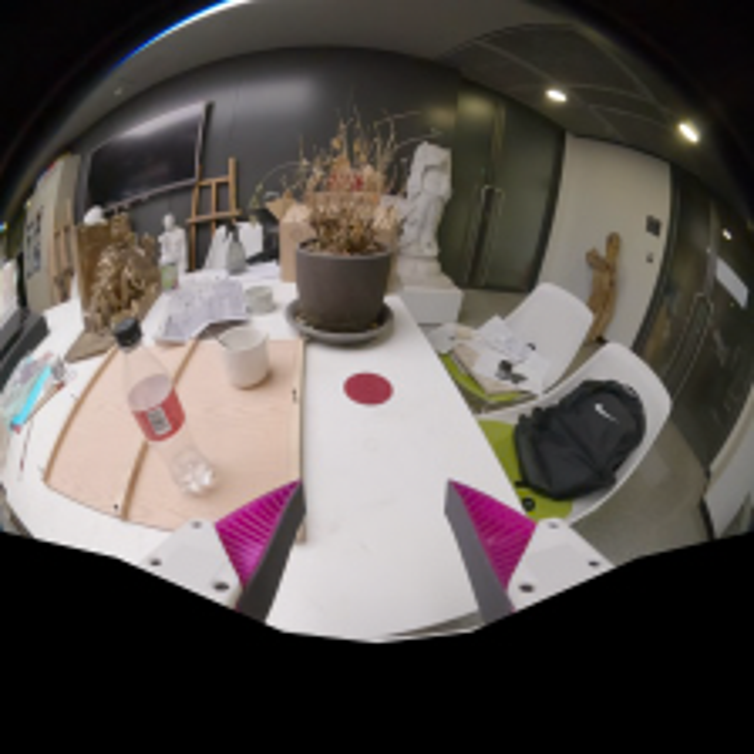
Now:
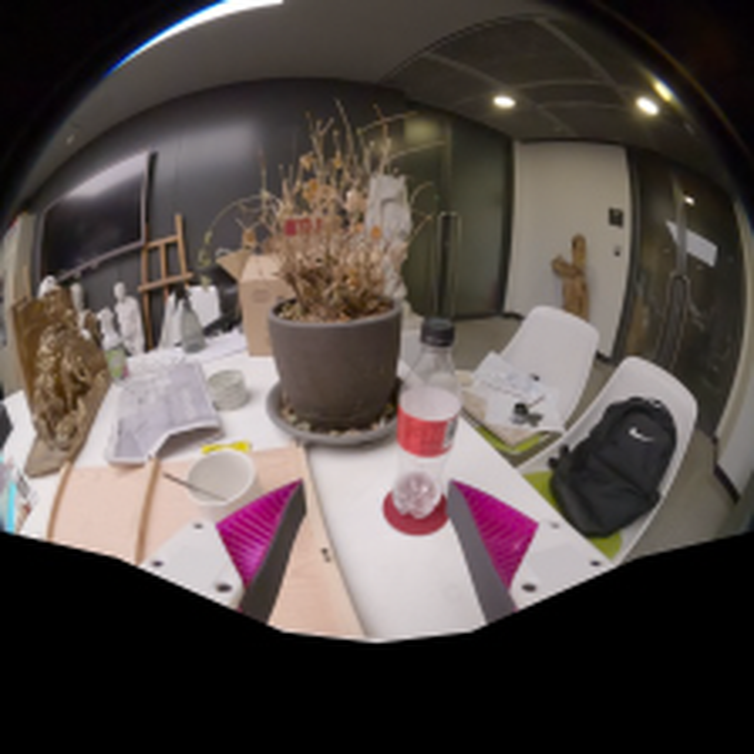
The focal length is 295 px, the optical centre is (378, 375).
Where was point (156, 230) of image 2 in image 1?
[209, 170]
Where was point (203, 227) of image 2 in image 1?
[255, 171]
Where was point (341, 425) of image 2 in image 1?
[335, 329]
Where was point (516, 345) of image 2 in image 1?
[520, 314]
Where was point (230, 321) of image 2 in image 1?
[270, 255]
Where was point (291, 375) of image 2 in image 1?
[304, 289]
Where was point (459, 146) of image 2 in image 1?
[511, 128]
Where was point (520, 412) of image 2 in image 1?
[503, 368]
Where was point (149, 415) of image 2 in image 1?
[194, 313]
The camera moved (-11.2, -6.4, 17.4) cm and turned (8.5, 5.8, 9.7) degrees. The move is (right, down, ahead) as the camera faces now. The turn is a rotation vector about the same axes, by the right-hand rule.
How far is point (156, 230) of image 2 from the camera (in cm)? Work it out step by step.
Same point in image 1: (209, 170)
Lens distortion: too large to triangulate
Depth ≈ 159.8 cm
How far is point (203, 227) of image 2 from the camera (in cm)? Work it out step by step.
Same point in image 1: (255, 171)
Lens distortion: too large to triangulate
Depth ≈ 179.2 cm
